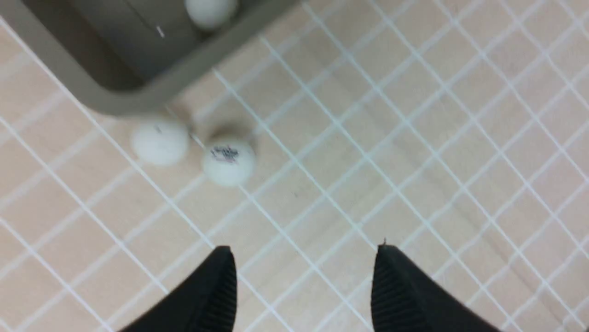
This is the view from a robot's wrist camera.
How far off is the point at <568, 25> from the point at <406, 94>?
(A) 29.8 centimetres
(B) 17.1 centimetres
B
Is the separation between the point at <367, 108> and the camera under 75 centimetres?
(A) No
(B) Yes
B
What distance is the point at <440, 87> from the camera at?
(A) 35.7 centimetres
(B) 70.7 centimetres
A
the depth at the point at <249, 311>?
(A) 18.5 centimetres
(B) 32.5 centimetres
B
